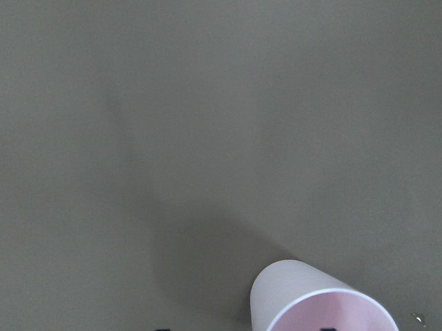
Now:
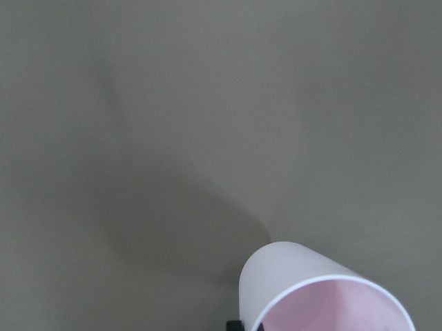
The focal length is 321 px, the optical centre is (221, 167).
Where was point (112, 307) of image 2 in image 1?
[177, 315]
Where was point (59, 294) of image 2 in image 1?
[128, 302]
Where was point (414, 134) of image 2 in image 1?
out of view
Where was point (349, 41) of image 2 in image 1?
[401, 61]
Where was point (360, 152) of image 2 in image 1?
[413, 167]
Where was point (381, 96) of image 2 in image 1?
[432, 113]
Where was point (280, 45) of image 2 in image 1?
[337, 65]
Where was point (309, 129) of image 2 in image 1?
[365, 145]
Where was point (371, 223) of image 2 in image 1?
[424, 235]
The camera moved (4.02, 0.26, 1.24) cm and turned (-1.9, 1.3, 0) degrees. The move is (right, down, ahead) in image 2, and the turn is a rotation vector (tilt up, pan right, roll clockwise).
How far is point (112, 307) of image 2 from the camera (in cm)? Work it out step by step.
Match in image 1: (177, 315)
Lens distortion: small
With the camera's turn undone = (177, 315) rotated by (1.9, -1.3, 0) degrees = (170, 303)
Disparity in x = 170 − 112 = 58 px
Pixels from centre = 170 − 221 = -51 px
Depth = (focal length × move right − pixels from centre × move ahead) ÷ disparity = (321 × 4.02 − (-51) × 1.24) ÷ 58 = (1290.42 − (-63.24)) ÷ 58 = 1353.66 ÷ 58 = 23.3 cm
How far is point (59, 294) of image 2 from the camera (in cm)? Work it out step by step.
Match in image 1: (128, 302)
Lens distortion: small
With the camera's turn undone = (128, 302) rotated by (1.9, -1.3, 0) degrees = (121, 291)
Disparity in x = 121 − 59 = 62 px
Pixels from centre = 121 − 221 = -100 px
Depth = (focal length × move right − pixels from centre × move ahead) ÷ disparity = (321 × 4.02 − (-100) × 1.24) ÷ 62 = (1290.42 − (-124)) ÷ 62 = 1414.42 ÷ 62 = 22.8 cm
